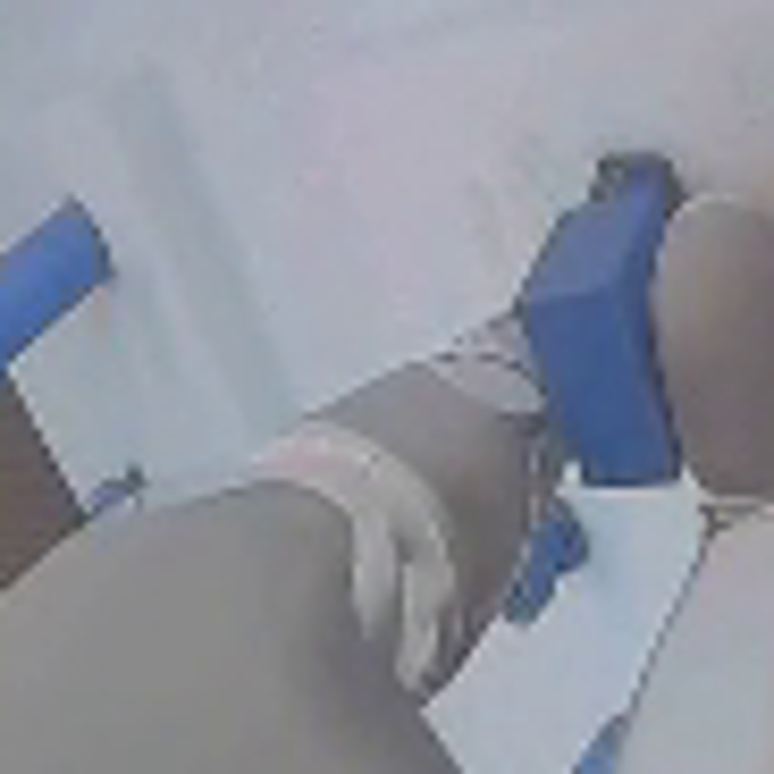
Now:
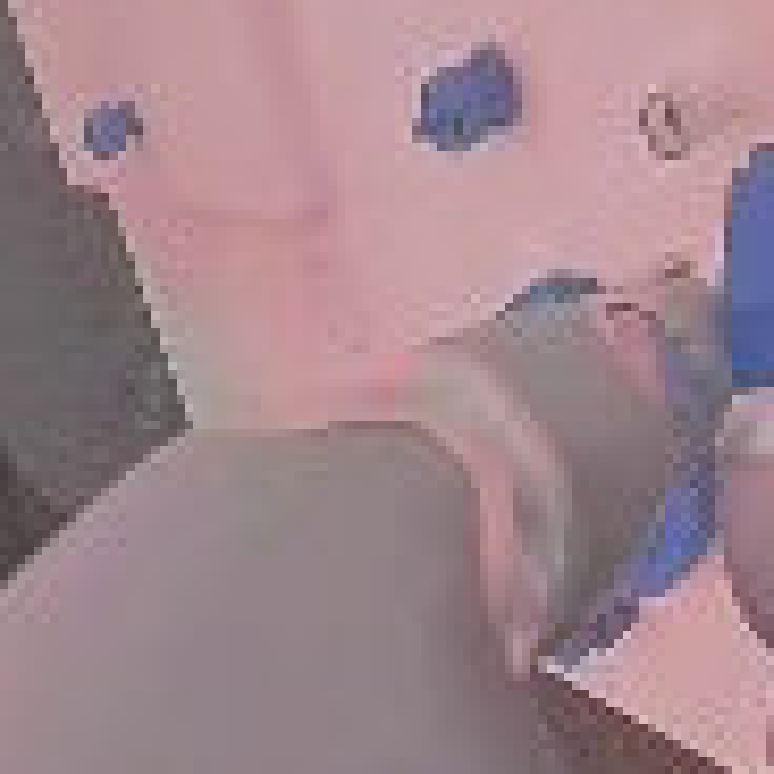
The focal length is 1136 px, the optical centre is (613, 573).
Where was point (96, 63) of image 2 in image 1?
[105, 450]
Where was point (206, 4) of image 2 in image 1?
[213, 419]
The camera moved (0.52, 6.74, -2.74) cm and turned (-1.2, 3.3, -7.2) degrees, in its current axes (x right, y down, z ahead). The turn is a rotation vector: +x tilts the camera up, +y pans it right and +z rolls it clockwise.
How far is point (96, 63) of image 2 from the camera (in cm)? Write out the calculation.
Same point in image 1: (105, 450)
Lens distortion: too large to triangulate
Estimated depth: about 30.1 cm
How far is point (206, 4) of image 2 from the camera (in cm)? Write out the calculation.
Same point in image 1: (213, 419)
Lens distortion: too large to triangulate
Estimated depth: about 24.8 cm
